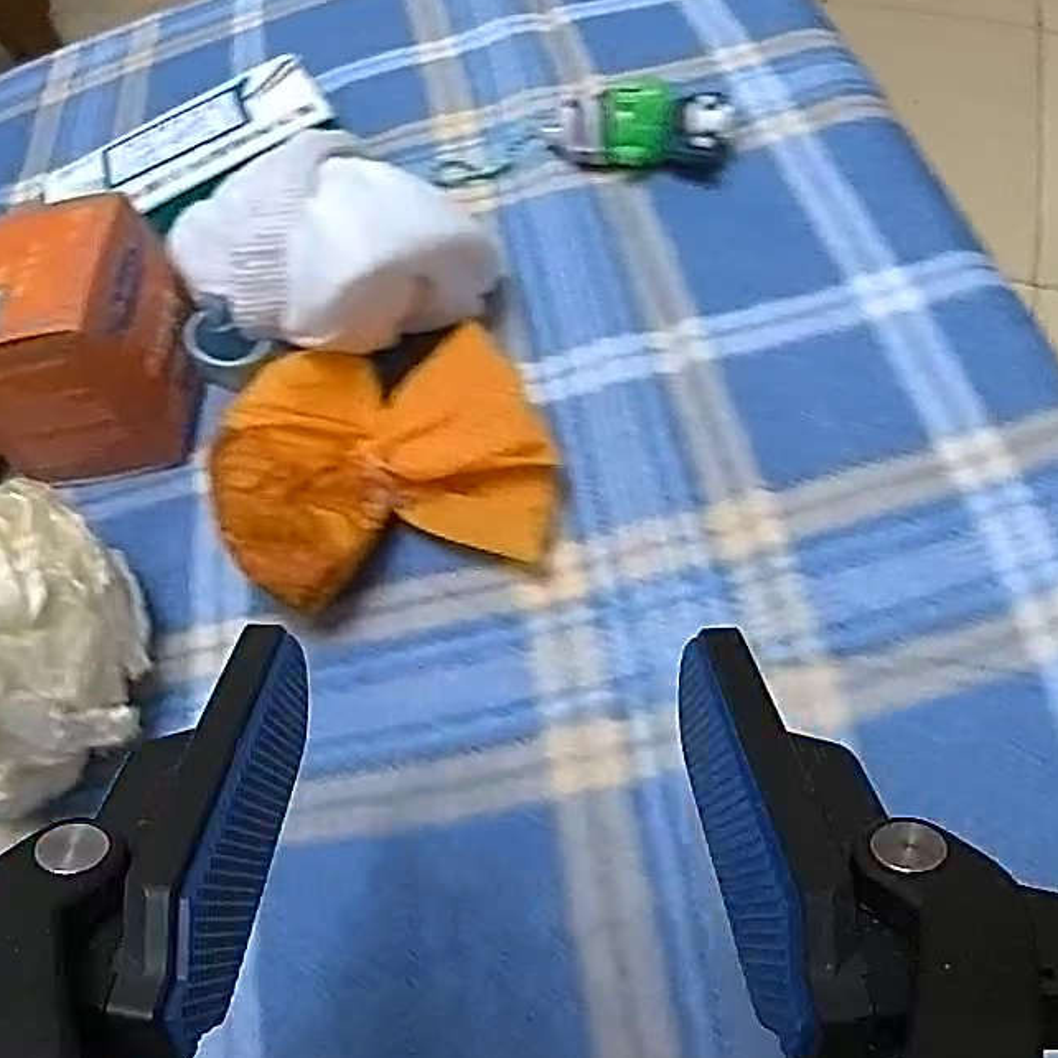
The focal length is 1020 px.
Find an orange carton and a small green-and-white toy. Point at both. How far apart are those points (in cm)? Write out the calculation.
Orange carton: at (73, 335), depth ≈ 19.2 cm
Small green-and-white toy: at (641, 129), depth ≈ 24.7 cm
Gap in the image plane ≈ 13.2 cm
Depth gap = 24.7 − 19.2 = 5.5 cm
Distance = √(gap in the image plane² + depth gap²) = √(13.2² + 5.5²) = 14.3 cm
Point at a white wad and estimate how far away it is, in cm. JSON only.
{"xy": [345, 244], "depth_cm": 19.5}
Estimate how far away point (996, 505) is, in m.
0.17
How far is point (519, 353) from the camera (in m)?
0.23
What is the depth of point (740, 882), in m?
0.09
